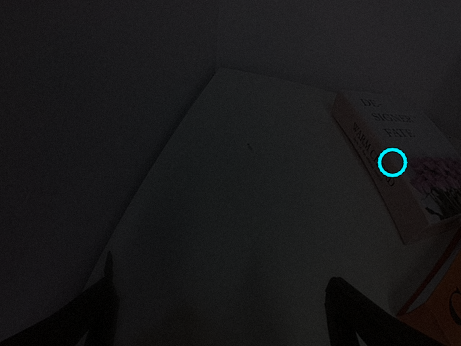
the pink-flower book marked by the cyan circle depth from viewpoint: 22.0 cm
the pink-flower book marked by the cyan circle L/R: Right
